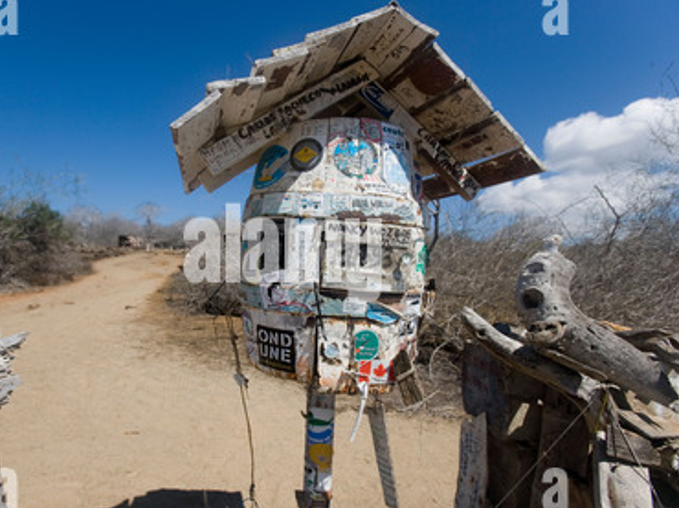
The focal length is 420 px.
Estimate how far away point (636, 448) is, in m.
1.646
